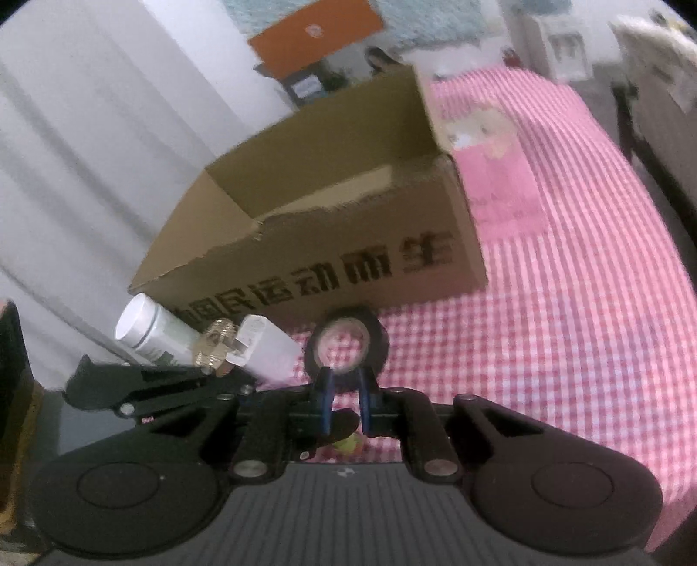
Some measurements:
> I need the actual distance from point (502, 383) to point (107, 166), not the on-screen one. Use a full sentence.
As the crow flies, point (502, 383) to point (107, 166) is 1406 millimeters.
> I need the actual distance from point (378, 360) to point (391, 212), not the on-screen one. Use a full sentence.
As the crow flies, point (378, 360) to point (391, 212) is 99 millimeters.
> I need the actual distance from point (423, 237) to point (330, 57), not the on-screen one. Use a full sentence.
As the crow flies, point (423, 237) to point (330, 57) is 1073 millimeters.
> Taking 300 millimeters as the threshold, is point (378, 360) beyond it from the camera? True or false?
false
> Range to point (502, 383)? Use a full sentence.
In camera coordinates, point (502, 383) has a depth of 177 millimeters.
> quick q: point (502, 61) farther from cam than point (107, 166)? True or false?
true
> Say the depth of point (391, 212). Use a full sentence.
The distance between the lens and point (391, 212) is 171 millimeters.
